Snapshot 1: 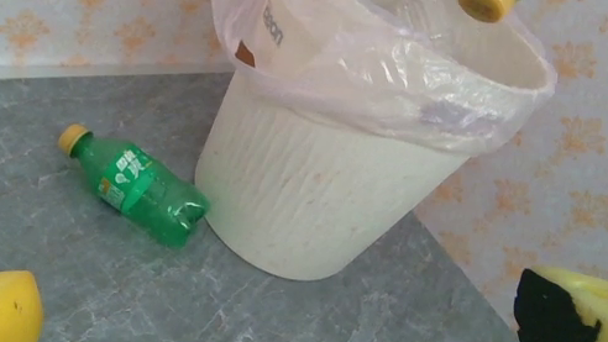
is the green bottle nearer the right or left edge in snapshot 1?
left
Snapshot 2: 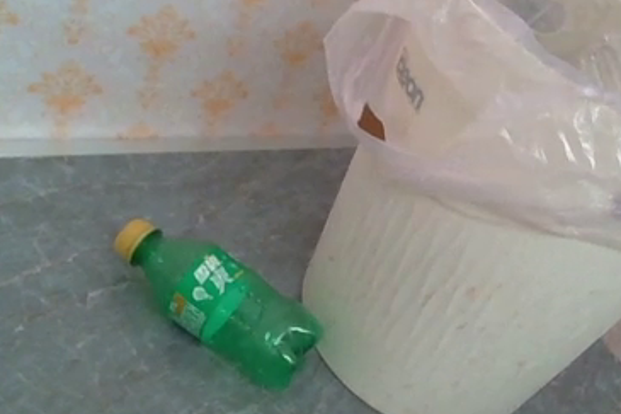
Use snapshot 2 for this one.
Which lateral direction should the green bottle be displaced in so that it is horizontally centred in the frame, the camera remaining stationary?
right
